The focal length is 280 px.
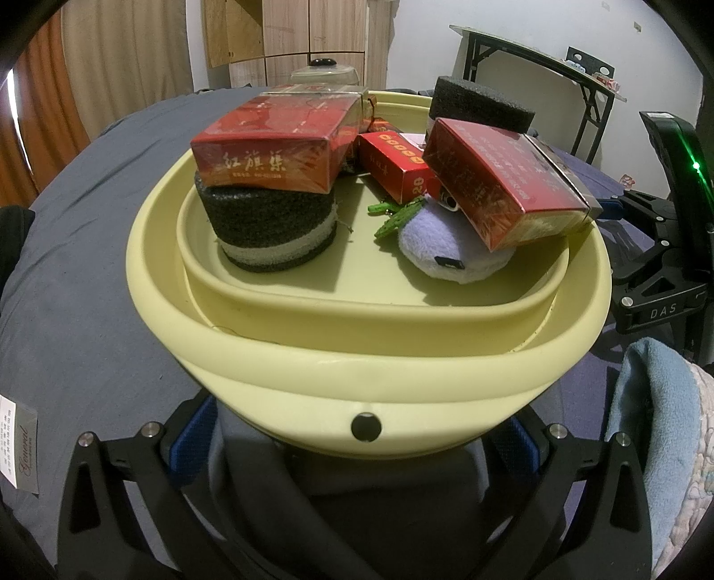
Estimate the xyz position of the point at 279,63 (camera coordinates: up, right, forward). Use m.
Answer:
(1.454, -0.469, 1.221)

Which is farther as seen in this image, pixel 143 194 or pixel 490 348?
pixel 143 194

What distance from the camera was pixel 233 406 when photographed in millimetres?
66

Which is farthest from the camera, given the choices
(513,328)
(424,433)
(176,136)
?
(176,136)

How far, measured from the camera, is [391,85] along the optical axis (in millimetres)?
1526

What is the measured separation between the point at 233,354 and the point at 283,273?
6.6cm

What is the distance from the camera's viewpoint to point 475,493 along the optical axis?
0.258 feet

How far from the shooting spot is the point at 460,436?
6.1 cm

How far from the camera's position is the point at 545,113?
1.20 metres

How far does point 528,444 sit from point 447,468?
32 millimetres

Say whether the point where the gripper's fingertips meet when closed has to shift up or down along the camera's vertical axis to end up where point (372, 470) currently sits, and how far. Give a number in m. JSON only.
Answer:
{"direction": "down", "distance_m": 0.028}

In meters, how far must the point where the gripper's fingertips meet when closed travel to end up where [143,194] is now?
0.23

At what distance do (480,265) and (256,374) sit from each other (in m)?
0.10

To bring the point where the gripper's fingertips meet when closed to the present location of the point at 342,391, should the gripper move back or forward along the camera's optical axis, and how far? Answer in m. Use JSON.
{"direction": "back", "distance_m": 0.067}

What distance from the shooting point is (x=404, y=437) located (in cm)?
6.0

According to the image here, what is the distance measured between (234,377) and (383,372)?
39mm

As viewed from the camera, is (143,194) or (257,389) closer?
(257,389)

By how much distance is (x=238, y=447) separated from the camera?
0.255 feet

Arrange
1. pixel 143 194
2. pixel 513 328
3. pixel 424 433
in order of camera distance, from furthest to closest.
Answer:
pixel 143 194 → pixel 513 328 → pixel 424 433

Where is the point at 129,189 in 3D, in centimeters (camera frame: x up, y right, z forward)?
(10.3, -21.8, 18.6)

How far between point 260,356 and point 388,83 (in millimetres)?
2115

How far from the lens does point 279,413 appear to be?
0.06 metres

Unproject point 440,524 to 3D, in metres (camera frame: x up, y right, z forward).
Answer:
(-0.085, 0.032, 0.072)

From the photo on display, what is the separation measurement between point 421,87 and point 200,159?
6.597 ft

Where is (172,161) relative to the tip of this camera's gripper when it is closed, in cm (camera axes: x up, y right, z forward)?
(16.8, -18.2, 7.7)

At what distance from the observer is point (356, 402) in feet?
0.21
